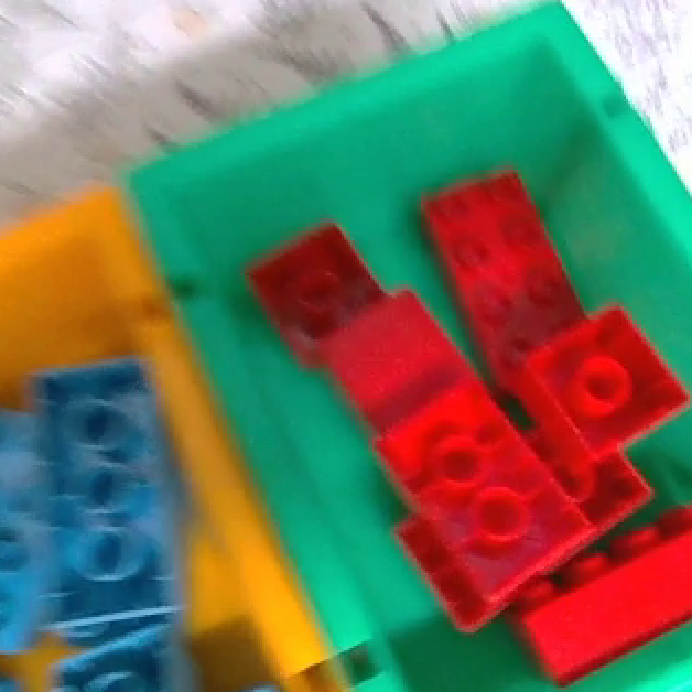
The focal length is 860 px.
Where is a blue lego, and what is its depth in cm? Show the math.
Location: (117, 503)
Edge pixels: (102, 365), (122, 618)
Apparent size = √((122 − 102)² + (618 − 365)²) = 254 px
True size ≈ 6.3 cm
Distance = focal length × true size ÷ apparent size = 860 × 6.3 ÷ 254 = 21.3 cm
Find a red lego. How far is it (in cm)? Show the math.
Location: (671, 569)
Edge pixels: (614, 541), (662, 632)
Apparent size = √((662 − 614)² + (632 − 541)²) = 103 px
True size ≈ 2.5 cm
Distance = focal length × true size ÷ apparent size = 860 × 2.5 ÷ 103 = 20.9 cm
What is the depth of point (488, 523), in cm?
21.2
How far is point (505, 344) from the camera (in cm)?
24.7
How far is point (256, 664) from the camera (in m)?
0.243
